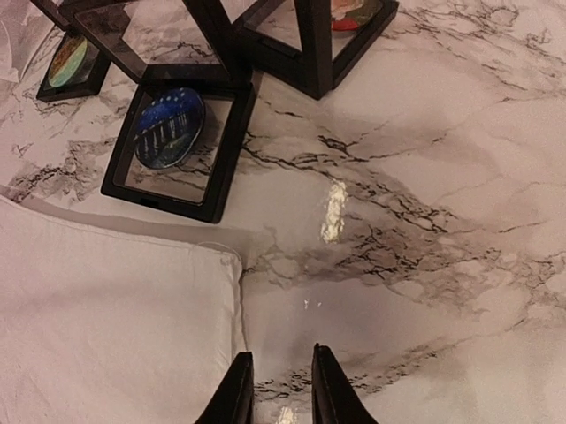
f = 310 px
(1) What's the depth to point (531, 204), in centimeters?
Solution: Estimated at 11.2 centimeters.
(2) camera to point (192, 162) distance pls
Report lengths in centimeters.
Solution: Roughly 13.8 centimeters from the viewpoint.
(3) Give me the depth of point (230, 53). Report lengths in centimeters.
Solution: 11.2 centimeters.
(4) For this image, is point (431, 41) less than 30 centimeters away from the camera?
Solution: Yes
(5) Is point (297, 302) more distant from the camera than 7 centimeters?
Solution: Yes
